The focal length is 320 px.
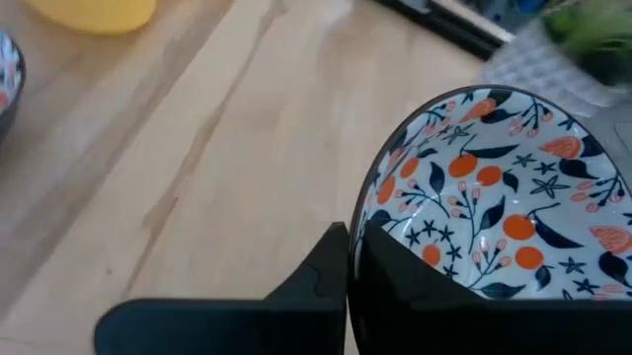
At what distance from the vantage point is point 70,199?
19.6 cm

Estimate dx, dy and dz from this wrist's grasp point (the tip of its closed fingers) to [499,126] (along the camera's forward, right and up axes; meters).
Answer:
(0.020, 0.063, 0.040)

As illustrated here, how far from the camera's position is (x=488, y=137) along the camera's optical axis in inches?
5.21

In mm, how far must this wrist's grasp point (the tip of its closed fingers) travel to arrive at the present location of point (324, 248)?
29

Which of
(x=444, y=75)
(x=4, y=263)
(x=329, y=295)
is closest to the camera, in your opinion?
(x=329, y=295)

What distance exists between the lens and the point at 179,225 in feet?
0.704

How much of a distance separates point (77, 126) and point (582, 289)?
0.992ft

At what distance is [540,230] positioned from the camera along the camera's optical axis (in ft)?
0.454

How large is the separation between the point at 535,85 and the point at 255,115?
0.309 metres

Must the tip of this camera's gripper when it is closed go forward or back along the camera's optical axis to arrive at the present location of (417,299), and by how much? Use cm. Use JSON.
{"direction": "back", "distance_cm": 5.1}

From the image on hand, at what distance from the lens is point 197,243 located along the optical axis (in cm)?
21.3

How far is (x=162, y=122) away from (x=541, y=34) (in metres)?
0.396

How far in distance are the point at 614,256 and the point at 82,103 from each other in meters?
0.320

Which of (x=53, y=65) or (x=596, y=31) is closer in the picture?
(x=53, y=65)

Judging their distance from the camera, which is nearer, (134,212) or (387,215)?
(387,215)

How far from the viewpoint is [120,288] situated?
0.602ft

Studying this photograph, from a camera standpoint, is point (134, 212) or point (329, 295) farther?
point (134, 212)

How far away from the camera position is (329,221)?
0.263 m

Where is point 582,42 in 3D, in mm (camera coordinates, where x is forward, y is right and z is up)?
(330, 275, 143)

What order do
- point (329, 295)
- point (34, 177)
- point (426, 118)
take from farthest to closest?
point (34, 177) > point (426, 118) > point (329, 295)

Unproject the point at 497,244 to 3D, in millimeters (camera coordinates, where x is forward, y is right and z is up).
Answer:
(141, 79, -29)

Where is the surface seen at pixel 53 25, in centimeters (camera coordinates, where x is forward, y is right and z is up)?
(25.6, -21.4, 12.5)

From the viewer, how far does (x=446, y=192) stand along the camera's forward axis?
0.457ft

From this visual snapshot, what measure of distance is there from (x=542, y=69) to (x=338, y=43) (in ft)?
0.761

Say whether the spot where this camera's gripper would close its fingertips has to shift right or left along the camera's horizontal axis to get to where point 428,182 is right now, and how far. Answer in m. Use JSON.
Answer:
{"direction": "right", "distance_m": 0.036}

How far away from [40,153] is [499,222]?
0.882 ft

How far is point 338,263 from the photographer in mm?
73
